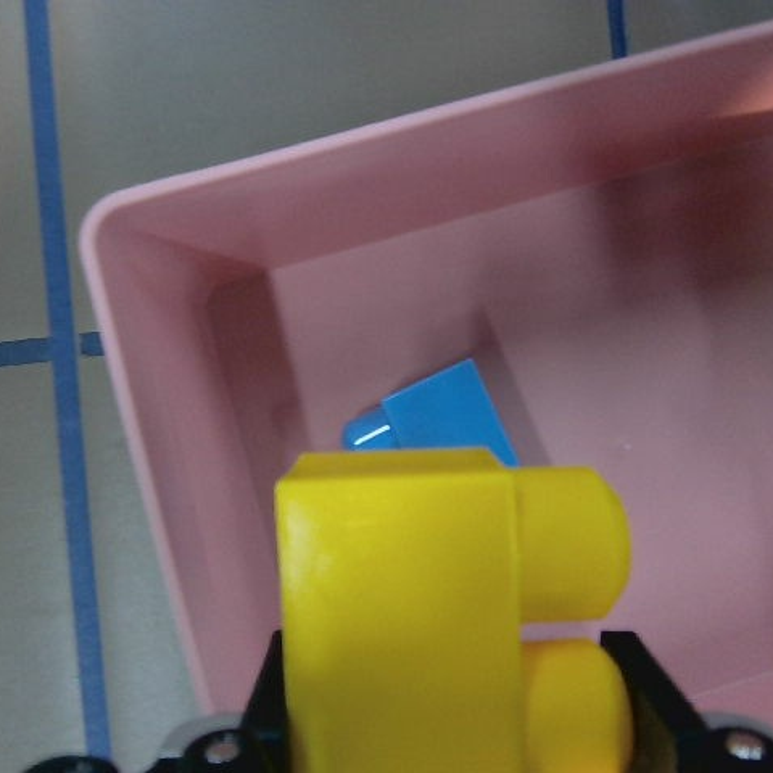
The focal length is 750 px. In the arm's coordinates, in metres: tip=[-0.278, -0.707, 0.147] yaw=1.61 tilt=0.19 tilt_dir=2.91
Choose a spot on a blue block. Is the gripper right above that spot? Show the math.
Blue block: at (445, 411)
Spot straight below the gripper: (463, 657)
Gap right in the picture ≈ 0.008 m, after correcting for the viewing angle (in raw pixels, the point is left of the landing spot)
Gap up in the picture ≈ 0.057 m
Picture right, in the arm's axes = (cos(yaw), sin(yaw)) = (cos(1.61), sin(1.61)) = (-0.039, 0.999)
Picture up, in the arm's axes = (-sin(yaw), cos(yaw)) = (-0.999, -0.039)
Move = gap right · picture right + gap up · picture up = 0.008 · (-0.039, 0.999) + 0.057 · (-0.999, -0.039) = (-0.057, 0.006) m
New position = tip + move = (-0.278, -0.707) + (-0.057, 0.006) = (-0.335, -0.701) m
Length of the move = √((-0.057)² + 0.006²) = 0.057 m
Lined up (within 0.02 m)? 0.057 ≥ 0.02, so no
